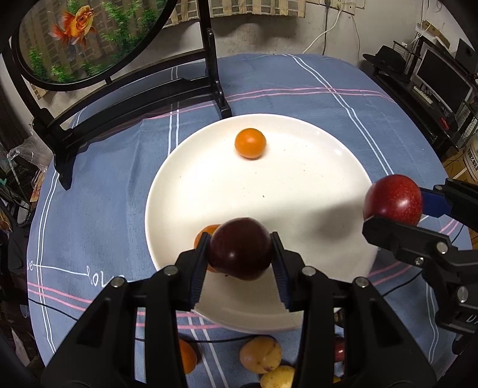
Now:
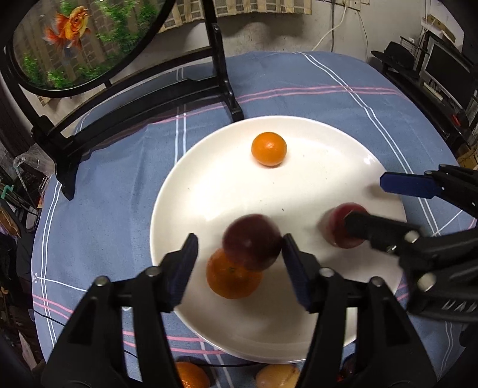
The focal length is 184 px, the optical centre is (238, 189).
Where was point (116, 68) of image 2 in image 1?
[117, 66]
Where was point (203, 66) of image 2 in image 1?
[197, 66]
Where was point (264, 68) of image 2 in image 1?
[254, 70]
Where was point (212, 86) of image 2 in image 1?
[204, 85]
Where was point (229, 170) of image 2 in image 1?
[216, 161]
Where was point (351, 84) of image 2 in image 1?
[335, 86]
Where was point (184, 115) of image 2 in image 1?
[177, 111]
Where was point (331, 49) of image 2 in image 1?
[323, 51]
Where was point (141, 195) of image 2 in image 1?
[136, 183]
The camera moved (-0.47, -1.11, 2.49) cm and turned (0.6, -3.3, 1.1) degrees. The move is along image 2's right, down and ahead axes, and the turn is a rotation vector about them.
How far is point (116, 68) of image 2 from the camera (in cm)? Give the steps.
Same point in image 1: (117, 66)
Lens distortion: too large to triangulate
Depth by eye: about 17.3 cm
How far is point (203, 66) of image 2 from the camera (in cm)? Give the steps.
Same point in image 1: (197, 66)
Lens distortion: too large to triangulate
Depth by eye: about 37.2 cm
